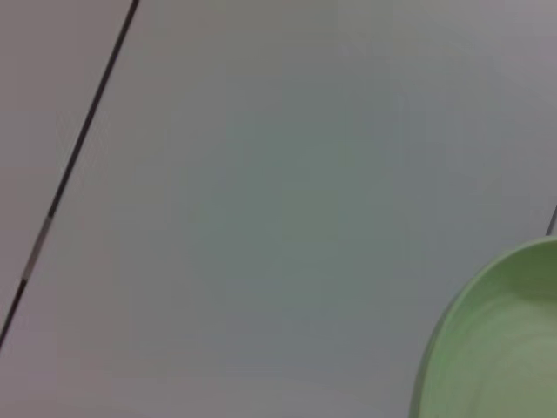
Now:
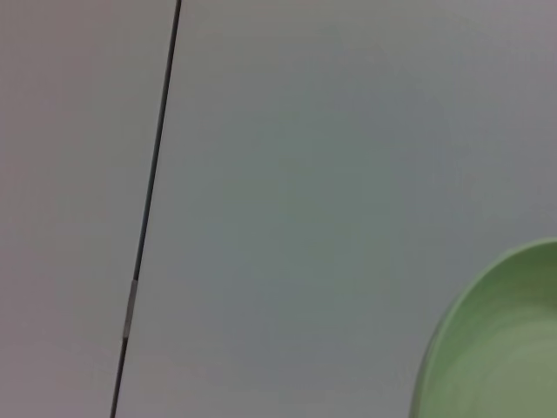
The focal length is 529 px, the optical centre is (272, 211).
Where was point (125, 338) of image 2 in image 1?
[24, 280]
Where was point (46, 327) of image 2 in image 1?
out of view
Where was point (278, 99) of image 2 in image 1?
[258, 59]
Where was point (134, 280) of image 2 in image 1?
[48, 217]
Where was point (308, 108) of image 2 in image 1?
[287, 78]
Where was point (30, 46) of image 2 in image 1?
out of view
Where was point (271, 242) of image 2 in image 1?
[214, 211]
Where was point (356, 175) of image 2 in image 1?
[317, 162]
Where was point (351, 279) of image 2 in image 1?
[285, 267]
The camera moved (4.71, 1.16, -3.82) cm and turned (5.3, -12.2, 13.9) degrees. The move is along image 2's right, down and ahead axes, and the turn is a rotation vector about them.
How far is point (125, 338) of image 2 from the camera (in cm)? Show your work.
Match in image 1: (24, 280)
Lens distortion: small
Without the rotation = (24, 280) rotated by (-5.3, 12.2, -13.9) degrees = (174, 366)
Shift in x = 174 - 125 = 49 px
Pixels from centre = 174 - 272 = -98 px
Depth = (focal length × move right - pixels from centre × move ahead) / shift = (529 × 4.71 - (-98) × (-3.82)) / 49 = (2491.59 - 374.36) / 49 = 2117.23 / 49 = 43.2 cm
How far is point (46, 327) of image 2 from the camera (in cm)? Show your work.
Match in image 1: out of view, so can't triangulate
Estimated depth ≈ 42.1 cm
